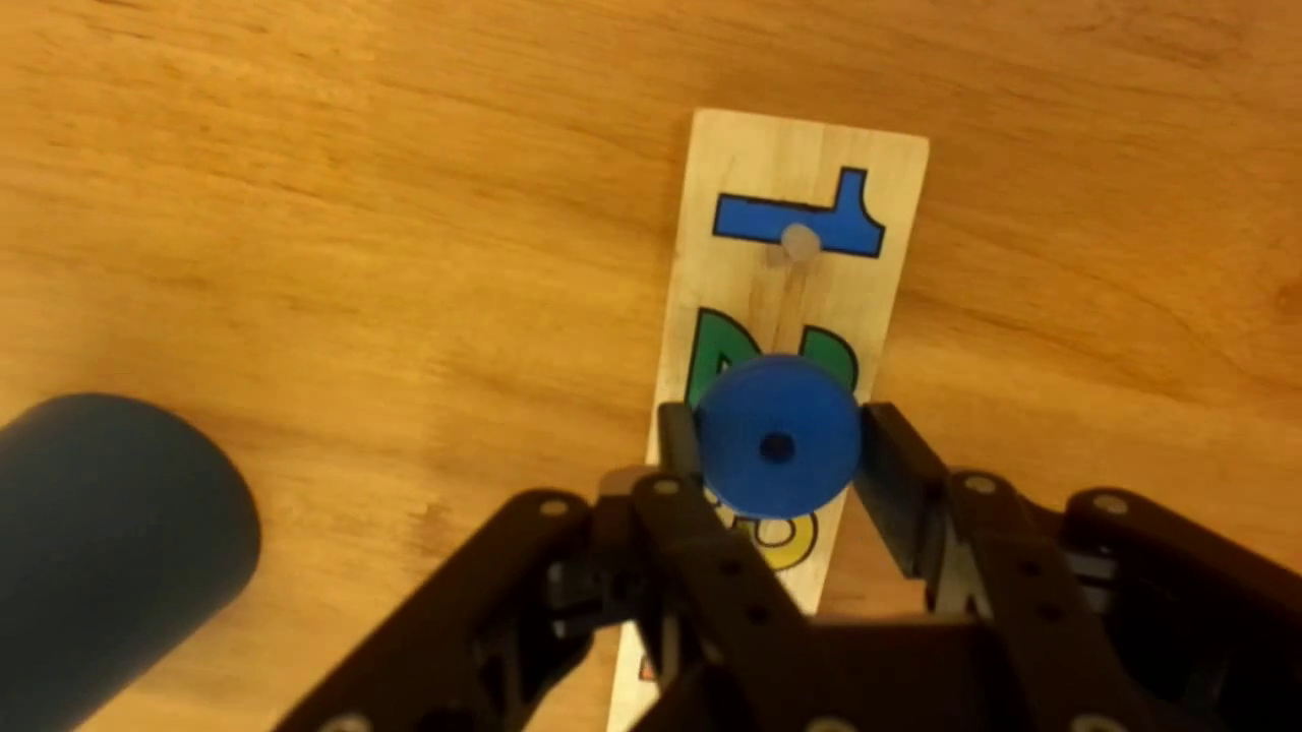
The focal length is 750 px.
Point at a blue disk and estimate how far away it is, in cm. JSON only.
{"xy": [779, 403], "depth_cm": 16.2}
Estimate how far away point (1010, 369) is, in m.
0.194
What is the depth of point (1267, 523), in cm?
20.5
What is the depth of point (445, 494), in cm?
21.3
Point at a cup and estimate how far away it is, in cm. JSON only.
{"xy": [111, 549], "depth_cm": 17.6}
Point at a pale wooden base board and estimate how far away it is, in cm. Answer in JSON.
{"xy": [814, 167], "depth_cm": 17.4}
